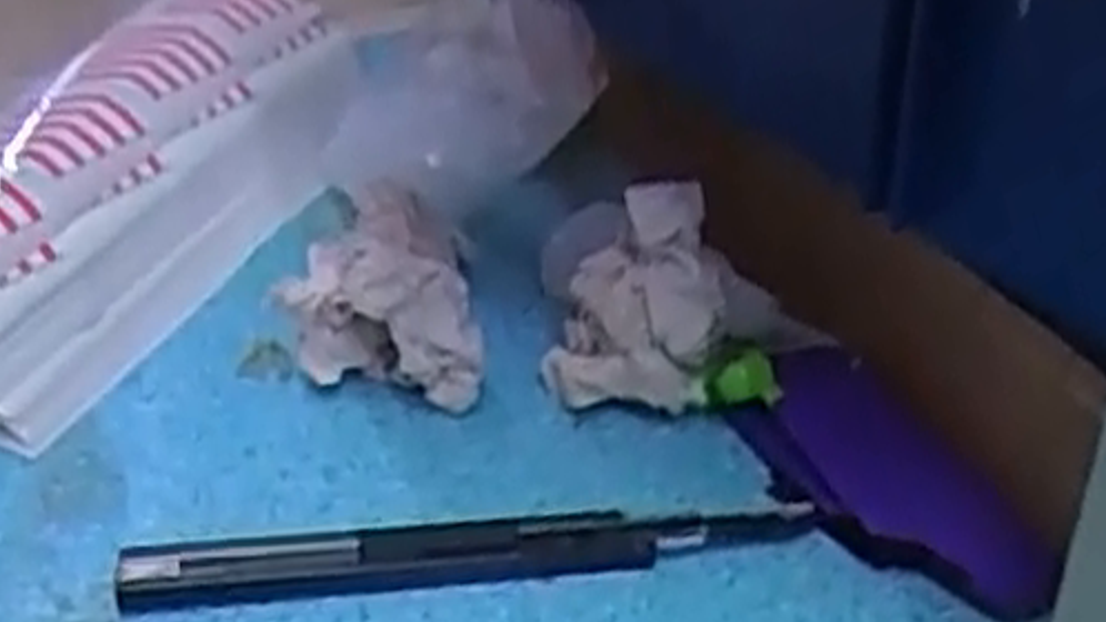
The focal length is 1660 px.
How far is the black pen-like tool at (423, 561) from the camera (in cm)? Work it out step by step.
Edge pixels: (115, 583), (801, 522)
True size across the line of sight: about 15.9 cm
Apparent size = sqrt((801 - 115)^2 + (583 - 522)^2) = 689 px
Depth = focal length * true size / apparent size = 1660 * 15.9 / 689 = 38.3 cm
